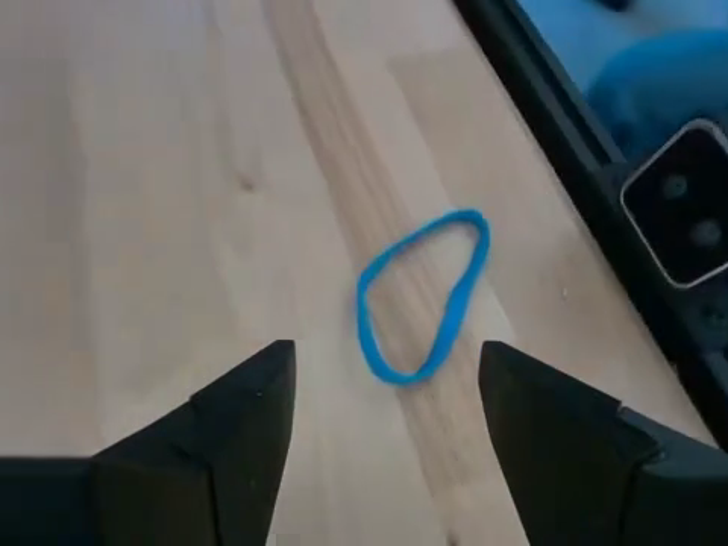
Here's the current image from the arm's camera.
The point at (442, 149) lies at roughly 8.4 inches from the camera.
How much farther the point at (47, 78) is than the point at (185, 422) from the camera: 6.1 inches.
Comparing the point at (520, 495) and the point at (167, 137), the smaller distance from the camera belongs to the point at (520, 495).
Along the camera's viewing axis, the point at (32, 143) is 8.0 inches out.
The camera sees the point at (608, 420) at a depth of 2.8 inches.
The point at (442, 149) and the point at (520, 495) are 6.1 inches apart.
